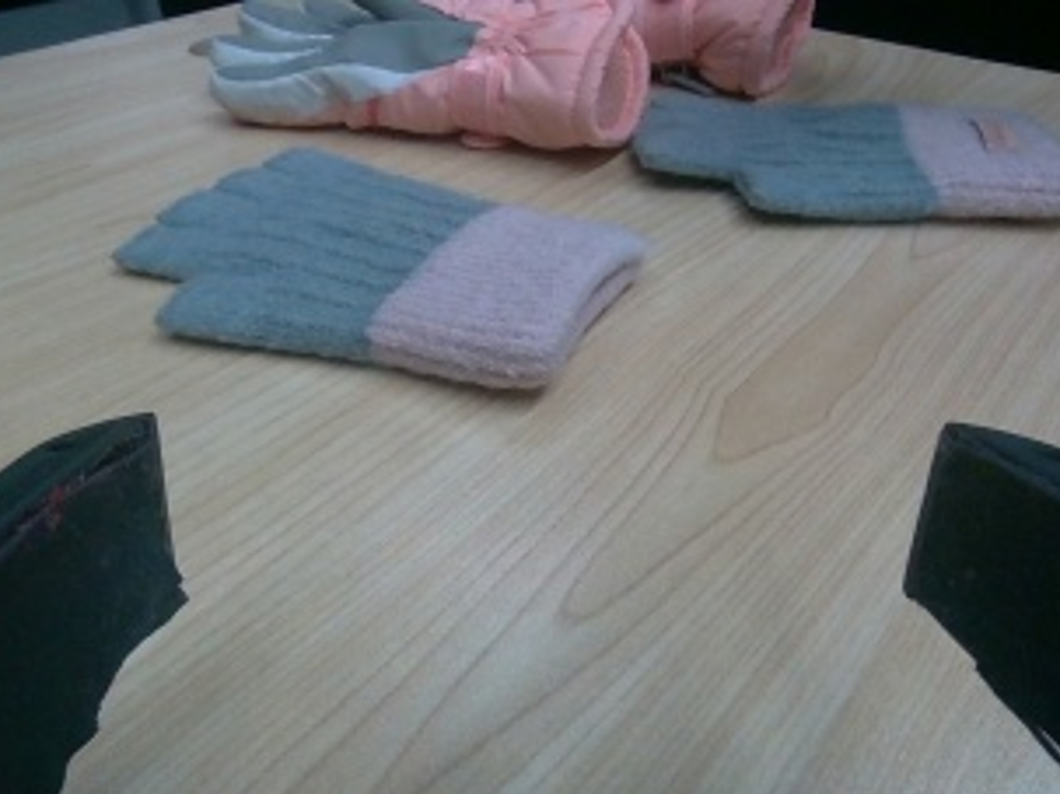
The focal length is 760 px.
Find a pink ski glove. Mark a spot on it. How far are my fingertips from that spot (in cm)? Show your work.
Where the fingertips would meet: at (533, 470), depth ≈ 11.4 cm
Pink ski glove: at (502, 71), depth ≈ 29.5 cm
Ahead = object depth - fingertip depth = 29.5 - 11.4 = 18.1 cm
Right of the fingertips ≈ 0.3 cm
Down from the fingertips ≈ -14.3 cm
Total distance = √(ahead² + right² + down²) = √(18.1² + 0.3² + (-14.3)²) = 23.1 cm
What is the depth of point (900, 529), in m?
0.163
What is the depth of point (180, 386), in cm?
20.3
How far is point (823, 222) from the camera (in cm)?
27.1
